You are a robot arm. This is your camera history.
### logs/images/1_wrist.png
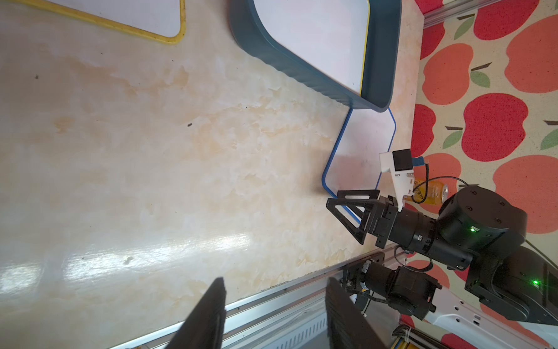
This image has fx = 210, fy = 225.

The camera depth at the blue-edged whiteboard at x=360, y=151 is 48.6 centimeters.
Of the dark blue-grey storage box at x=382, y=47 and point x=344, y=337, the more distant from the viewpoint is the dark blue-grey storage box at x=382, y=47.
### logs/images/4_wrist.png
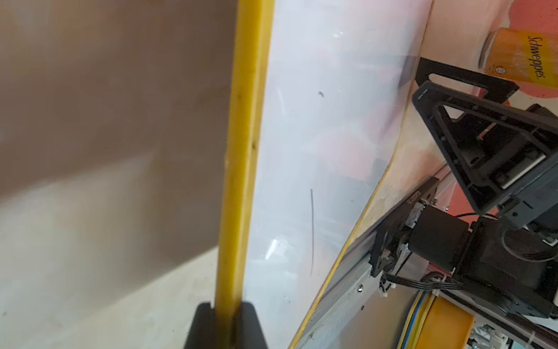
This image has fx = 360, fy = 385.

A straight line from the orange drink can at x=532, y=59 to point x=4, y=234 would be 60.8 centimeters long.
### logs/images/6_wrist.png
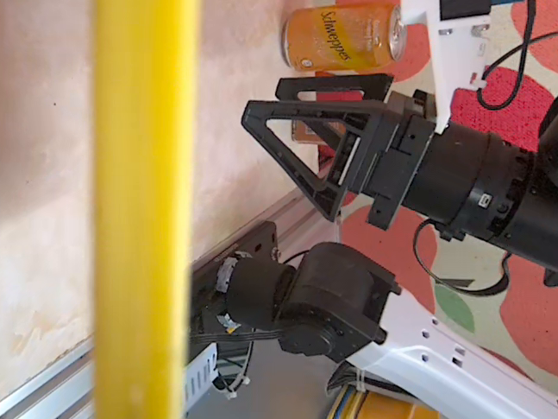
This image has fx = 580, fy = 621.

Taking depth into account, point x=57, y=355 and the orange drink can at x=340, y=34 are 41.1 centimeters apart.
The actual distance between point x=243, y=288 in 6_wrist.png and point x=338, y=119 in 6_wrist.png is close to 24.7 centimeters.
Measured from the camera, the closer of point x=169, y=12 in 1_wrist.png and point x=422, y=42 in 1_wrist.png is point x=169, y=12 in 1_wrist.png.
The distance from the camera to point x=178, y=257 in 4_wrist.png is 16.9 centimeters.
